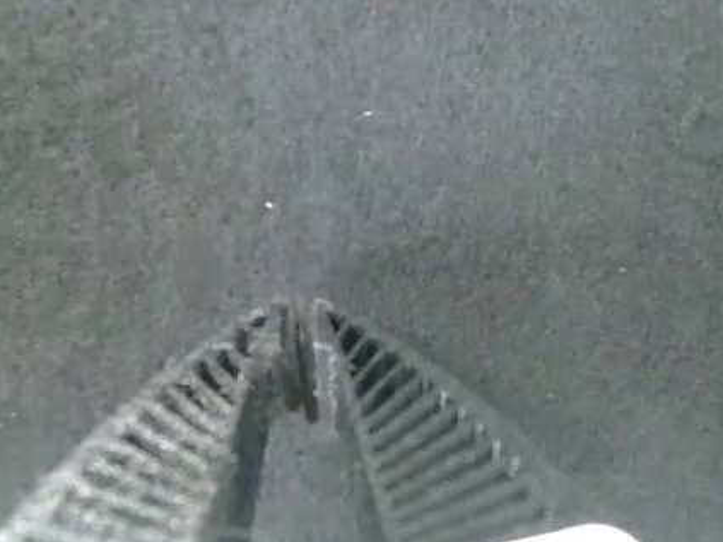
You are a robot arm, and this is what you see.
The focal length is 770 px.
The depth at the surface at x=587, y=354 is 5.8 inches.
The estimated depth of the surface at x=281, y=494 from the camera is 5.8 inches.
Seen from the camera, the surface at x=88, y=132 lies at a depth of 5.6 inches.
Relative to the camera, the surface at x=674, y=265 sits at a depth of 5.7 inches.
